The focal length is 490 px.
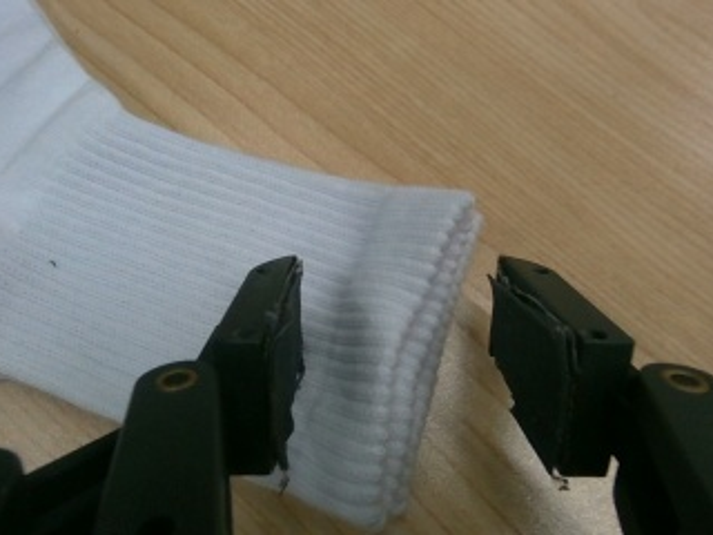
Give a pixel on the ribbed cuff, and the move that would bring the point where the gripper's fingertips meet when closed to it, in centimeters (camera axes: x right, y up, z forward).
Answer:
(408, 290), offset (0.3, 0.1, -0.2)

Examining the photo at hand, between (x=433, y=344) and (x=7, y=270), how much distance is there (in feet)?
0.366

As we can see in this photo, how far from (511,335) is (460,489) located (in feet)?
0.134

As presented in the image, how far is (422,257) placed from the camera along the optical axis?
0.113 m

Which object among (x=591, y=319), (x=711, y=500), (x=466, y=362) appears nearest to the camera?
(x=711, y=500)

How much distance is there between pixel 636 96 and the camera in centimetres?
14.3

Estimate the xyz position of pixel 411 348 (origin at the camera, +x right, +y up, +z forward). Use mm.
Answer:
(12, -18, 108)

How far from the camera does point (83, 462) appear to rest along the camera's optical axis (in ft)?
0.202

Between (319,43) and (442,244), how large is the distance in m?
0.084

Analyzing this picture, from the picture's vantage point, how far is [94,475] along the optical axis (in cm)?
6.2

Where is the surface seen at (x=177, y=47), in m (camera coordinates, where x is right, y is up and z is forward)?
(-0.058, 0.071, 0.156)

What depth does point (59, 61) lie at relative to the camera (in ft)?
0.496

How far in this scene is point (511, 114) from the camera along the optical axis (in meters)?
0.142

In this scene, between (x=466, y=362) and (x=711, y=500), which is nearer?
(x=711, y=500)

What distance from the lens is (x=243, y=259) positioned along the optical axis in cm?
12.4

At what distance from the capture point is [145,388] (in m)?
0.064

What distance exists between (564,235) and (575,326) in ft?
0.208

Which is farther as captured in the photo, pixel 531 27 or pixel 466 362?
pixel 531 27
